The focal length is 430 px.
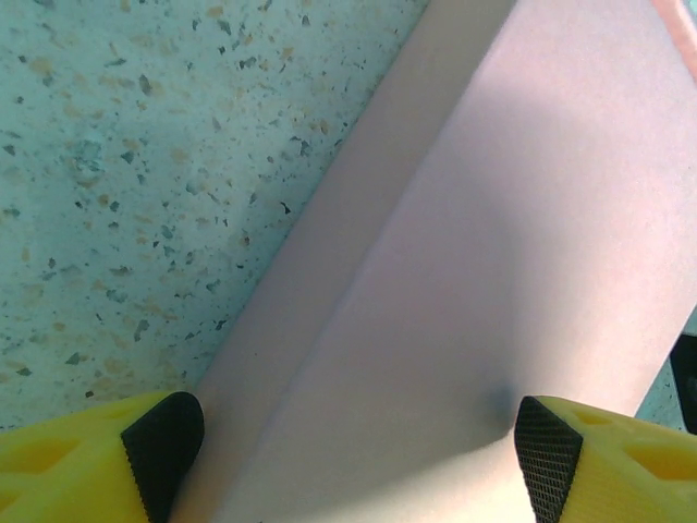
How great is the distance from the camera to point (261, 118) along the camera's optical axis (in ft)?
0.320

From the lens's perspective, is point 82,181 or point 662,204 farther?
point 662,204

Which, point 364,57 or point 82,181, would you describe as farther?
point 364,57

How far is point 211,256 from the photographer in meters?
0.098

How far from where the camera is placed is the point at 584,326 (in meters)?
0.108

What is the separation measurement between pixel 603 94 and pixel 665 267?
0.056 metres

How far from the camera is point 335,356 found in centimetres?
7.7

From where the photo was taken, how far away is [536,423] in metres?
0.086

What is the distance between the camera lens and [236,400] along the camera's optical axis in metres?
0.086

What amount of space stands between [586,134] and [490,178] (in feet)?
0.099

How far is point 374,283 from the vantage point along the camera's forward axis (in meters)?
0.078

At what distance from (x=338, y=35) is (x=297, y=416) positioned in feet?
0.285

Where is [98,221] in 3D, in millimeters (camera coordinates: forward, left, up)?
(86, 51, 8)

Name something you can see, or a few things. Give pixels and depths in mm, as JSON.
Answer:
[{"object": "box", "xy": [468, 250], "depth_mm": 87}]

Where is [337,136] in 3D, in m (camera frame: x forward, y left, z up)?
(0.107, 0.003, 0.031)

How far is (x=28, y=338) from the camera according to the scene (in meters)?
0.084

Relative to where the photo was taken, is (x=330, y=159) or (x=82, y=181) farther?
(x=330, y=159)

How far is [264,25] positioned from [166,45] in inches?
0.86
